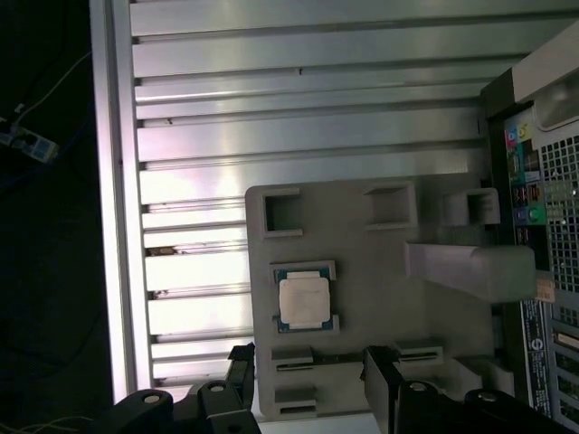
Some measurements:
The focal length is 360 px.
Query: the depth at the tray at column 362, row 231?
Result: About 12.8 inches.
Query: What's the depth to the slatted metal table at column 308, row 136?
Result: About 13.1 inches.
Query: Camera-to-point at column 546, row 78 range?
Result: About 9.7 inches.
